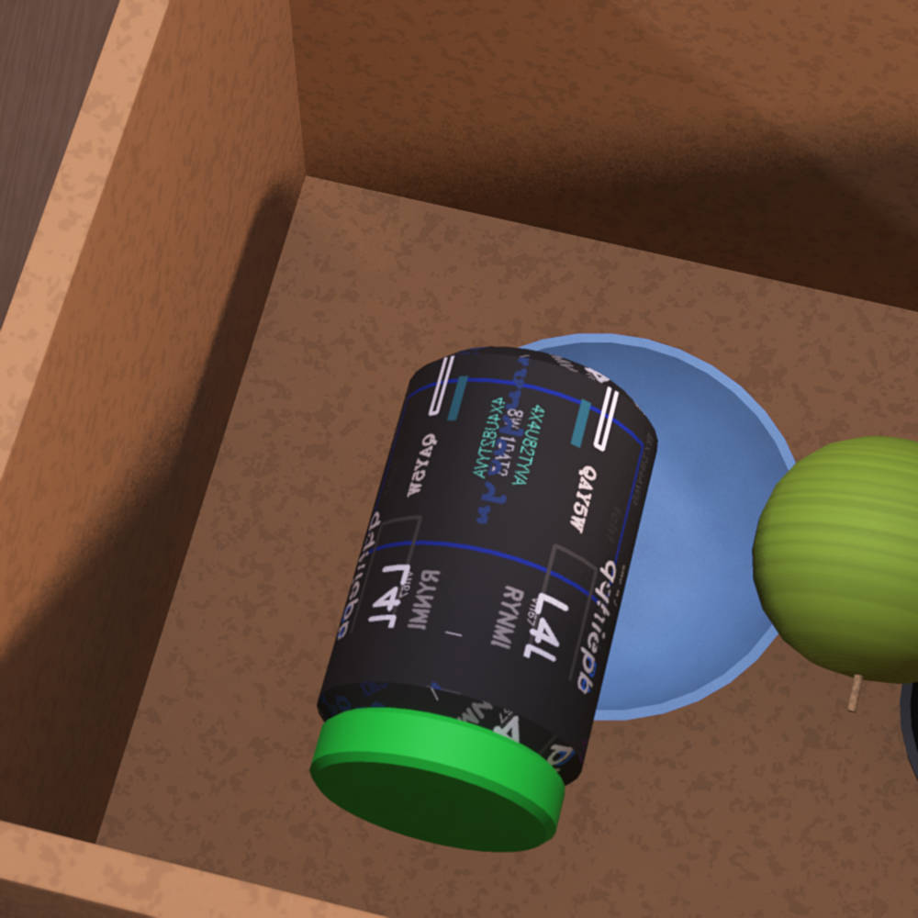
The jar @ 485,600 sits 636 millimetres from the camera.
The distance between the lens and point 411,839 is 718 millimetres.
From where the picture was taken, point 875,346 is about 783 millimetres away.
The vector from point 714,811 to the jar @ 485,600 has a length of 128 millimetres.
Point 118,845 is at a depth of 716 millimetres.
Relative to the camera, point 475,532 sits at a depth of 644 millimetres.
